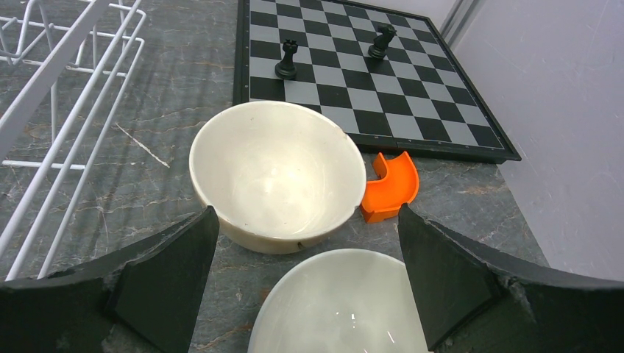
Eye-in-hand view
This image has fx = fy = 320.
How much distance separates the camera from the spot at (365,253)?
18.2 cm
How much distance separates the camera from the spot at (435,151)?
32.6 cm
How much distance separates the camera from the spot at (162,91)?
31.3 cm
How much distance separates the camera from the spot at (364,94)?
35.2 cm
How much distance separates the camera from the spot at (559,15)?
35.6 cm
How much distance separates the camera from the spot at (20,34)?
29.4 cm
